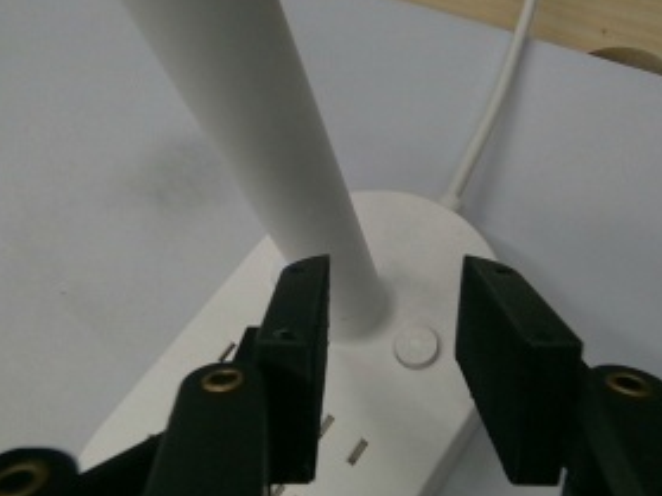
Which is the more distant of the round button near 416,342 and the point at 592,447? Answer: The round button near 416,342 sits farther back.
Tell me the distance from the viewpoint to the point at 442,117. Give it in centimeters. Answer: Estimated at 24 cm.
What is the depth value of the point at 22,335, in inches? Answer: 10 in from the camera.
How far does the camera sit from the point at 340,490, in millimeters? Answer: Estimated at 142 mm.
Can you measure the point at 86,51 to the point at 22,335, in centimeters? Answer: About 21 cm.
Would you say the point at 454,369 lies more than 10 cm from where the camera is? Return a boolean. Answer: True
